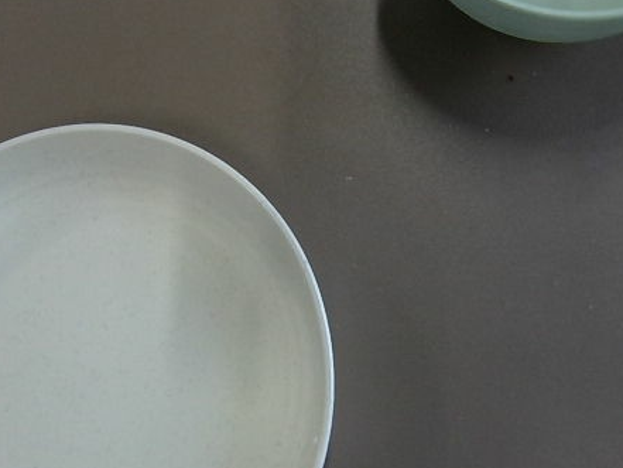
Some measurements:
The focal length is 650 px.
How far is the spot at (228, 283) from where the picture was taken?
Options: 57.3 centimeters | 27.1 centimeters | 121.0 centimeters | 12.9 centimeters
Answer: 27.1 centimeters
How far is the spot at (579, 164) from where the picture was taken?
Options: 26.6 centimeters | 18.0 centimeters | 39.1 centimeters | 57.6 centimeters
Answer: 26.6 centimeters
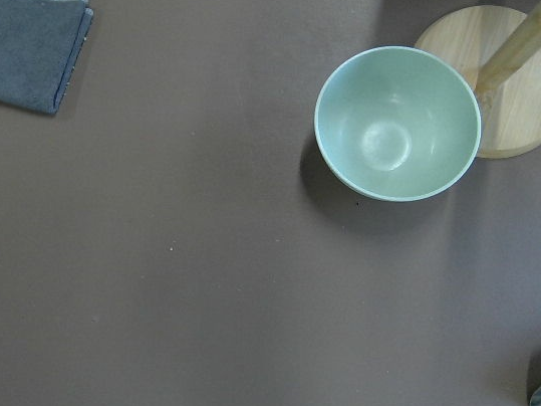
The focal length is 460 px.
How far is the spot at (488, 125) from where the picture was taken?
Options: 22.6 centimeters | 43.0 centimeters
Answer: 43.0 centimeters
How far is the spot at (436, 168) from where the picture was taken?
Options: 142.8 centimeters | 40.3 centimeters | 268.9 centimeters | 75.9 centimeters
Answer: 40.3 centimeters
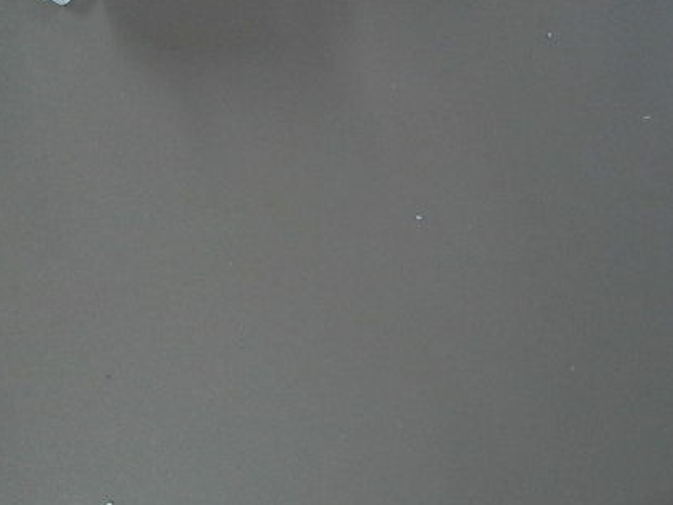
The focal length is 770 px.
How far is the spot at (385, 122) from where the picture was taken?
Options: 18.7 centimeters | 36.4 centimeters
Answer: 36.4 centimeters
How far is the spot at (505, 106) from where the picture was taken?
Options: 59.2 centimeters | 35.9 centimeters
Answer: 35.9 centimeters
